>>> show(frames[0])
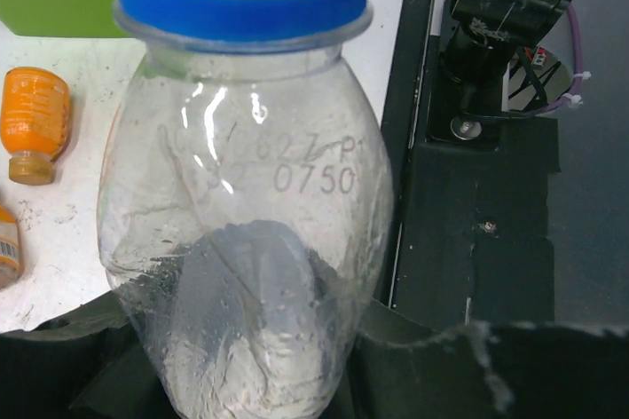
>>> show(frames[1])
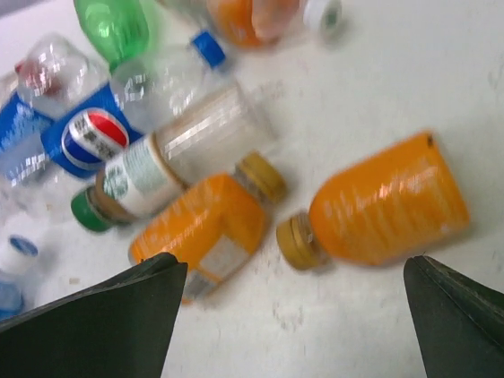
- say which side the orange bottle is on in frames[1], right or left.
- right
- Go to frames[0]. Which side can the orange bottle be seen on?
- left
